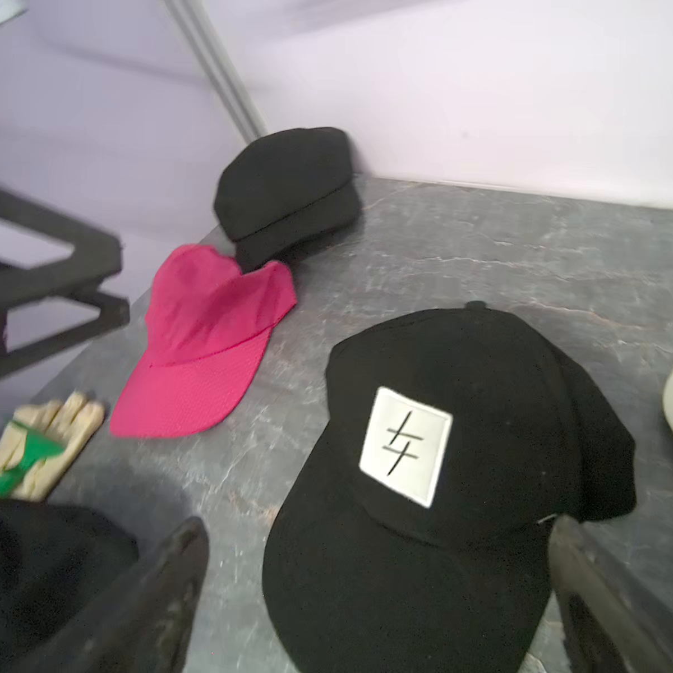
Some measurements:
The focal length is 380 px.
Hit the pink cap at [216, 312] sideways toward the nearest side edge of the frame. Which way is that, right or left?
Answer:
left
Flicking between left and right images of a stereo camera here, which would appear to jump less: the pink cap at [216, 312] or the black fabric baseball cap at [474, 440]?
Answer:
the pink cap
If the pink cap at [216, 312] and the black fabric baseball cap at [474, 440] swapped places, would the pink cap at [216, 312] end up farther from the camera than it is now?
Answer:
no
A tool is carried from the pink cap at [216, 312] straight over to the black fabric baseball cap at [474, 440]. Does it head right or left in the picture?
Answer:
right
